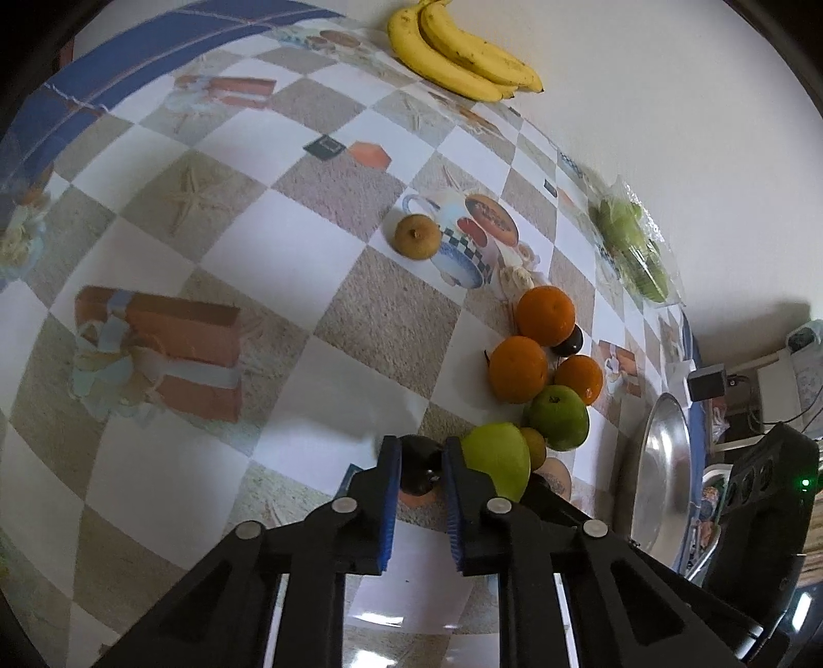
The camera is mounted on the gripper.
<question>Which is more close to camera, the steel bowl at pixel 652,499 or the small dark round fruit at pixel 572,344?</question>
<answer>the small dark round fruit</answer>
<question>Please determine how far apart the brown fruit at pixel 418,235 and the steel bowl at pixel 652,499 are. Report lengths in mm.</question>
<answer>roughly 385mm</answer>
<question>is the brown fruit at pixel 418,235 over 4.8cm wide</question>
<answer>no</answer>
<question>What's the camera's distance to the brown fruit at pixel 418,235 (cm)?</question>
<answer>roughly 15.5cm</answer>
